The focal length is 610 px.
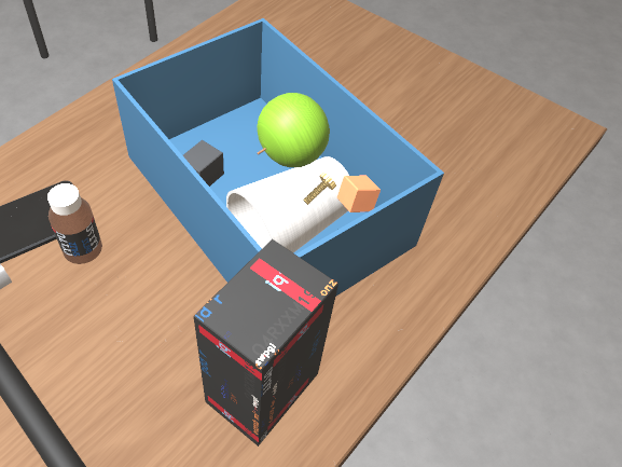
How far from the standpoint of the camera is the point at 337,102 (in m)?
0.68

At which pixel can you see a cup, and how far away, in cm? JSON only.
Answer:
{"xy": [289, 204], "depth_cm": 60.6}

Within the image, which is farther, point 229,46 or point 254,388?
point 229,46

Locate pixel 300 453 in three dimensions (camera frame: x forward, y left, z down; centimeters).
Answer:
(54.7, 1.0, 19.6)

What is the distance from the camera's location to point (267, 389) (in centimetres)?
46.1

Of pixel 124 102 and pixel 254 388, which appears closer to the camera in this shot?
pixel 254 388

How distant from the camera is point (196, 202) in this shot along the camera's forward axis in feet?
1.98

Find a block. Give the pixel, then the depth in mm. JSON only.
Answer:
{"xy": [206, 162], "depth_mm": 691}

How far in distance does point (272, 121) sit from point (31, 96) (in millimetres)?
1622

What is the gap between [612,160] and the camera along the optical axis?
77.24 inches

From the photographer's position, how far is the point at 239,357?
0.43m

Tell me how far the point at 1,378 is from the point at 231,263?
0.773ft

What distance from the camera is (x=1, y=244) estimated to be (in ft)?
2.10

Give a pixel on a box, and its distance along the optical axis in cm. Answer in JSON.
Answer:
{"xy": [263, 339], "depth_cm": 42.9}

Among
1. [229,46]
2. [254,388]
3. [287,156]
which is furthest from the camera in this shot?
[229,46]

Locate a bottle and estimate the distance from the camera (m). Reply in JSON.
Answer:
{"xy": [73, 224], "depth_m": 0.594}

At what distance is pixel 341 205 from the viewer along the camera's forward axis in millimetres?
646

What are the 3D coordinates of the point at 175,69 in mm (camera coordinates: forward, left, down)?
(689, 154, -187)

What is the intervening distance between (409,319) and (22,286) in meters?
0.40

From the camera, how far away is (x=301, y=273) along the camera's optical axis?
46.4 centimetres
